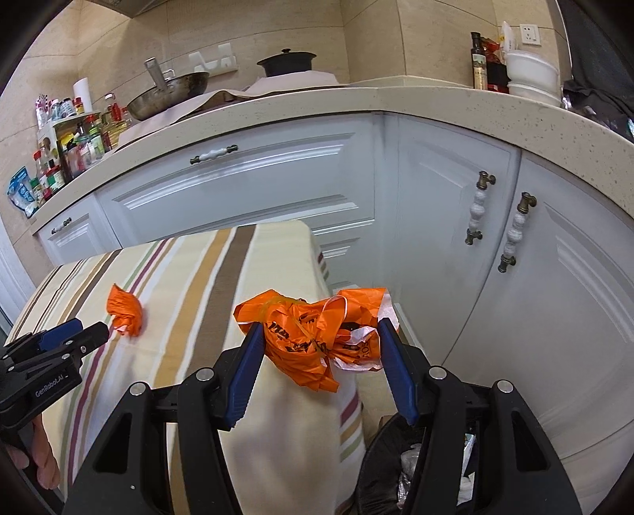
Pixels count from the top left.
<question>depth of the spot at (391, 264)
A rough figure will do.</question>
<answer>It's 29 in away.</answer>
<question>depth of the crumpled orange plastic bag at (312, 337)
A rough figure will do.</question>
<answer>It's 4 in away.</answer>
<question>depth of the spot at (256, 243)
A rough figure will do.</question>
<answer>It's 11 in away.</answer>
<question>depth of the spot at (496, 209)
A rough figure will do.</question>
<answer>It's 10 in away.</answer>
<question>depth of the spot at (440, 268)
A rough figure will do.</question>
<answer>It's 18 in away.</answer>
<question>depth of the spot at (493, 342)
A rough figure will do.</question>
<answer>It's 12 in away.</answer>
